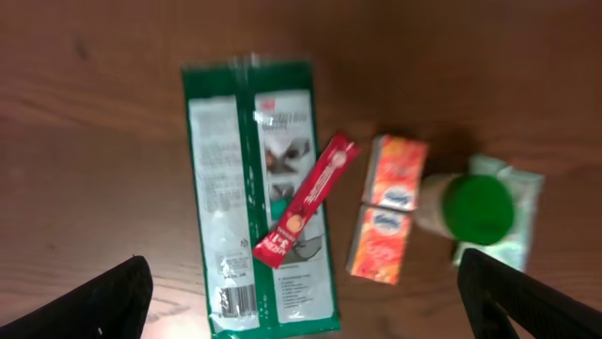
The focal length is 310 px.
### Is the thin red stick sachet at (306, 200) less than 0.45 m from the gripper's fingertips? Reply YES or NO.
YES

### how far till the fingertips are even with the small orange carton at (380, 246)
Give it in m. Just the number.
0.186

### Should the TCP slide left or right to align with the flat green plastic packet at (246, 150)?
left

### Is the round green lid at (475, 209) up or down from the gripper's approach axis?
down

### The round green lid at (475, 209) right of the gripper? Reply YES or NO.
YES

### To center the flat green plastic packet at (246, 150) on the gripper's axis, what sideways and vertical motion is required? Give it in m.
left: 0.055, down: 0.045

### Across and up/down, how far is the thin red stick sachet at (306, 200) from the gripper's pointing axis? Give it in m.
right: 0.007, down: 0.092

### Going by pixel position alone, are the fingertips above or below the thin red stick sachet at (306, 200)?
below

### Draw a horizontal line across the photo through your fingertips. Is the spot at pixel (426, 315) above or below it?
below

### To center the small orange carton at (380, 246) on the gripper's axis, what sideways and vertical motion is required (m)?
right: 0.085, down: 0.136

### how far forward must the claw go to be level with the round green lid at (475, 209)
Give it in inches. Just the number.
6.5

